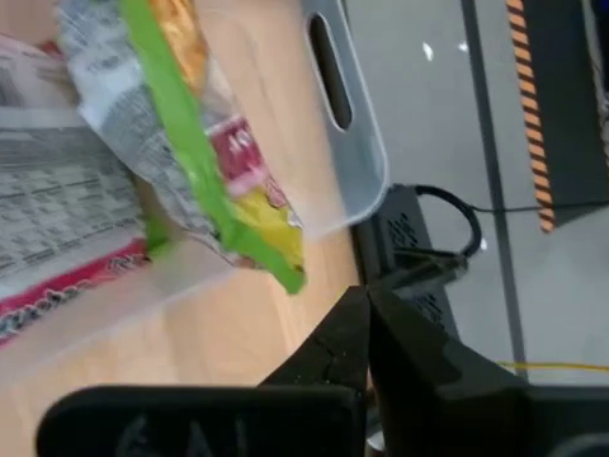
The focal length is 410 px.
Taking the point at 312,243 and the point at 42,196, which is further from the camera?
the point at 312,243

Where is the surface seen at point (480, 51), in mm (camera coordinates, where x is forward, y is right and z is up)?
(1471, 642, 647)

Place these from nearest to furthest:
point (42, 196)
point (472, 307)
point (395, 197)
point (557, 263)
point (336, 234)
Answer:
point (42, 196)
point (336, 234)
point (395, 197)
point (472, 307)
point (557, 263)

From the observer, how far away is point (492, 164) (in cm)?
151.7

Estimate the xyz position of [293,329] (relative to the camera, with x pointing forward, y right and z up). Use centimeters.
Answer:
(26.1, -0.7, -6.4)

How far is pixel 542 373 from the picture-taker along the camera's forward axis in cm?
167.1

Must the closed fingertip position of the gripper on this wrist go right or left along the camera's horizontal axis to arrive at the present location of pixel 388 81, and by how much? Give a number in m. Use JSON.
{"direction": "right", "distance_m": 0.254}

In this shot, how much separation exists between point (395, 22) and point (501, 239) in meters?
0.880

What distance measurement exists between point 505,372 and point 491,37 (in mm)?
1741

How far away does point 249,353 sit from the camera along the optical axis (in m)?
0.249

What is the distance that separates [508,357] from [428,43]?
47.93 inches

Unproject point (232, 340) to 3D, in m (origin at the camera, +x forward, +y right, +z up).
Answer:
(0.244, -0.042, -0.066)

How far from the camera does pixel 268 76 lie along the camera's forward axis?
0.815 ft

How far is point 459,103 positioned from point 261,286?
140.3 cm

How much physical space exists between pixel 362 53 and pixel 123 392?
4.440 feet

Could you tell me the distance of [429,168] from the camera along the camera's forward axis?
1.383m

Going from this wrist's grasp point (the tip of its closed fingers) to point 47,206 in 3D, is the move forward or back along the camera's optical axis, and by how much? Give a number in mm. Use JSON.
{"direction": "forward", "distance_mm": 39}

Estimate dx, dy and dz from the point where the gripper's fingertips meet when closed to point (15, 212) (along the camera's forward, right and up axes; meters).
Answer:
(0.027, -0.108, 0.025)

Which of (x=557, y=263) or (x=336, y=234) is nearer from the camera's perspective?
(x=336, y=234)

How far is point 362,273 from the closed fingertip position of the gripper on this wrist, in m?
0.169

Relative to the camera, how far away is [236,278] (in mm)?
244

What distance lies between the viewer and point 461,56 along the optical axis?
56.41 inches

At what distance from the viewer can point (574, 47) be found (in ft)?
5.579

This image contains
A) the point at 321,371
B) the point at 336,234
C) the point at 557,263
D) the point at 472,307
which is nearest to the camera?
the point at 321,371

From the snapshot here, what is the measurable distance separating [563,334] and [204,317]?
1.961 m

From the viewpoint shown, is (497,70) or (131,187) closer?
(131,187)

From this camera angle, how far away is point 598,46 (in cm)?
177.0
